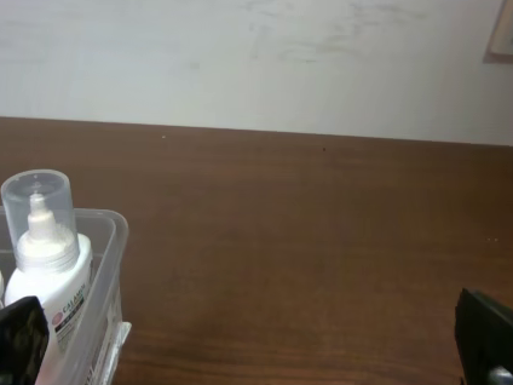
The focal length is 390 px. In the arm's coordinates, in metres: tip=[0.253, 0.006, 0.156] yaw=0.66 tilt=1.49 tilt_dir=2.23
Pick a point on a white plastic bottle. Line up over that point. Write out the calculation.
White plastic bottle: at (51, 276)
Spot straight below the gripper: below the picture
Offset right in the picture ≈ -0.090 m
Offset up in the picture ≈ 0.078 m
Picture right, in the arm's axes = (cos(yaw), sin(yaw)) = (cos(0.66), sin(0.66)) = (0.790, 0.613)
Picture up, in the arm's axes = (-sin(yaw), cos(yaw)) = (-0.613, 0.790)
Move = offset right · picture right + offset up · picture up = -0.090 · (0.790, 0.613) + 0.078 · (-0.613, 0.790) = (-0.119, 0.006) m
Target = tip + move = (0.253, 0.006) + (-0.119, 0.006) = (0.134, 0.012) m
Length of the move = √((-0.119)² + 0.006²) = 0.119 m
Lined up before moving (within 0.02 m)? 0.119 ≥ 0.02, so no
